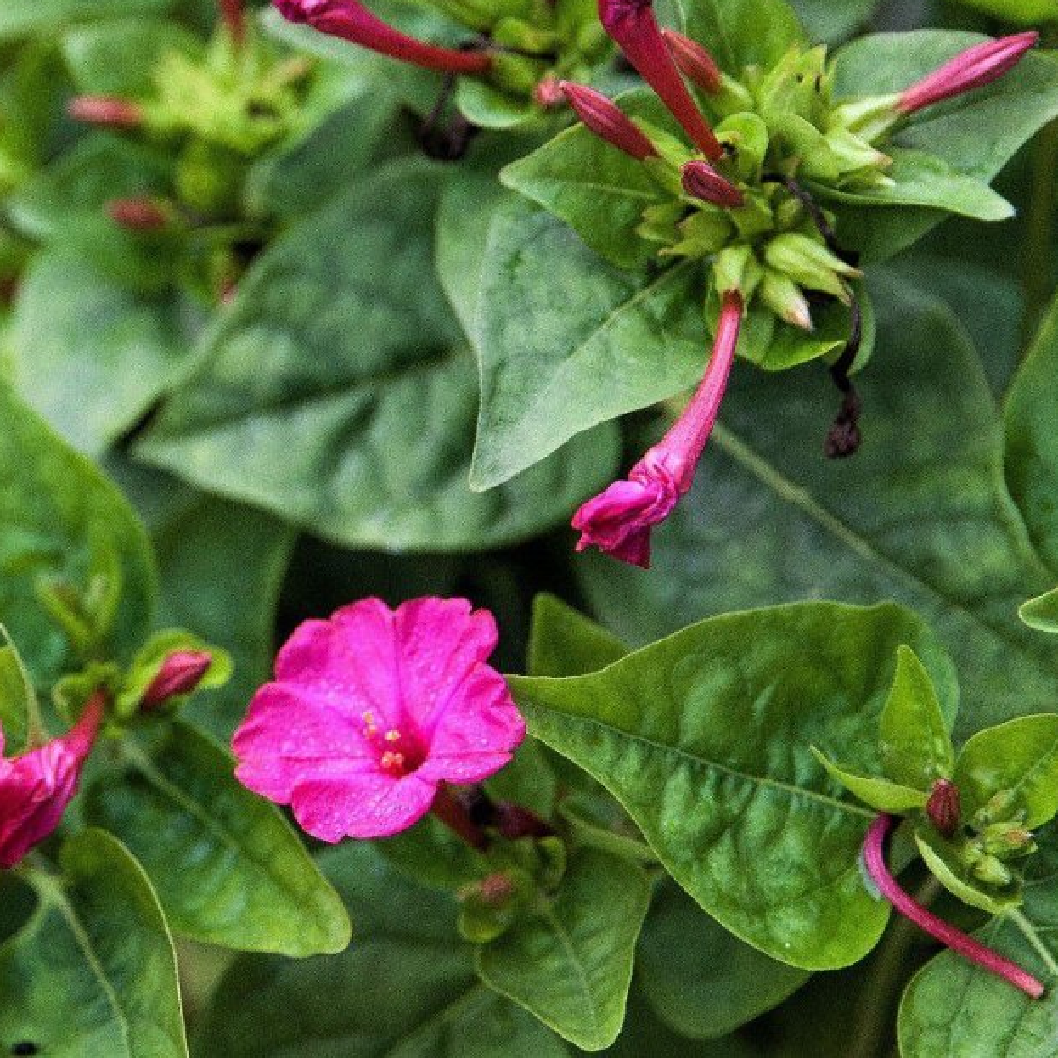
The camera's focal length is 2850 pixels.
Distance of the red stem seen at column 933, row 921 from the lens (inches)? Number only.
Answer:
10.6
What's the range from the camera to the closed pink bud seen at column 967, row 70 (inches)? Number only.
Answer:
11.0
